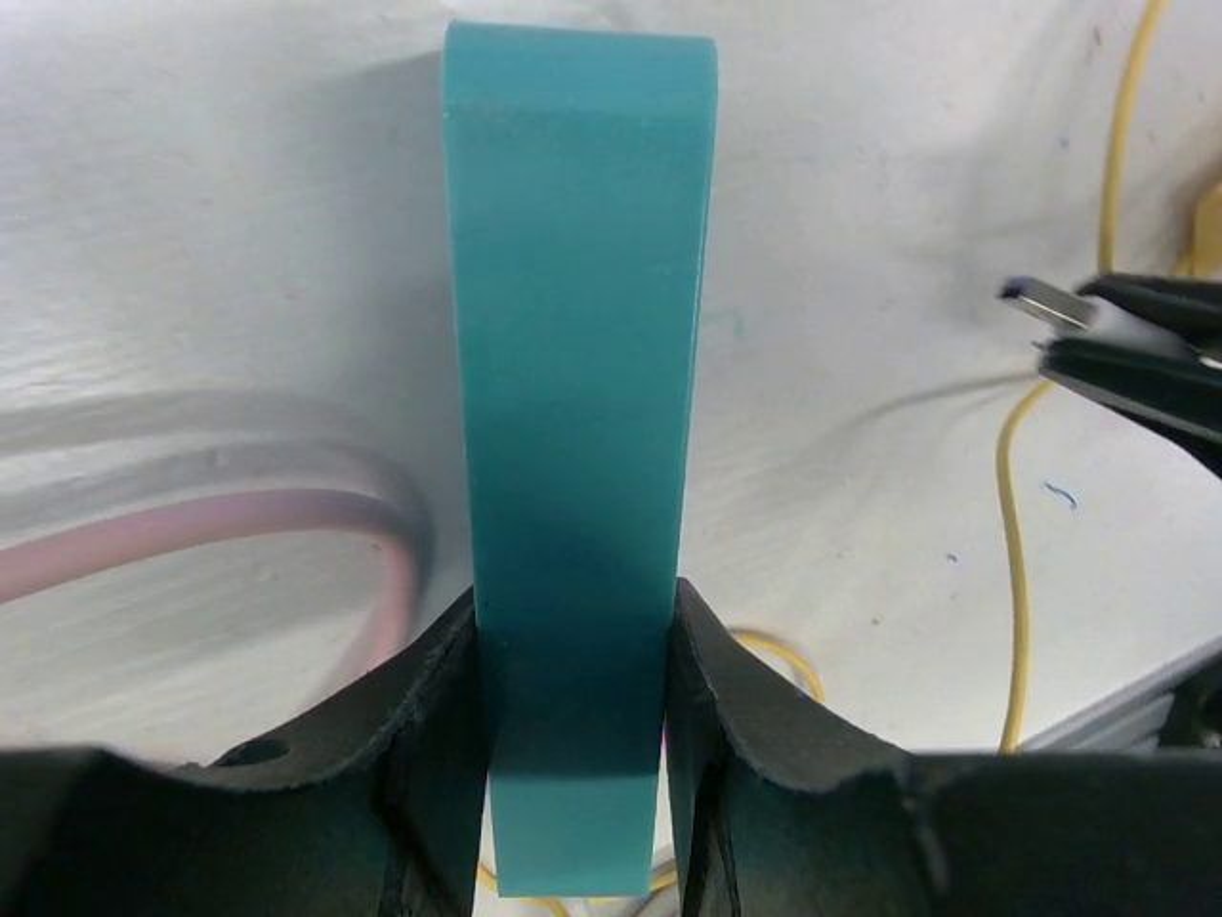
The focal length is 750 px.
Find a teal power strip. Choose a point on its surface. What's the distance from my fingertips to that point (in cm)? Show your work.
Where the fingertips would meet: at (582, 587), depth: about 14.8 cm
Teal power strip: at (579, 132), depth: about 8.2 cm
Forward = object depth - fingertip depth = 8.2 - 14.8 = -6.6 cm
Right of the fingertips: about 0.3 cm
Down from the fingertips: about -6.1 cm
Straight-line distance = sqrt(forward^2 + right^2 + down^2) = sqrt((-6.6)^2 + 0.3^2 + (-6.1)^2) = 9.0 cm
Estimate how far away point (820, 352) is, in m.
0.17
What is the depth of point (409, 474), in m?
0.14
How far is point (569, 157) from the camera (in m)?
0.08
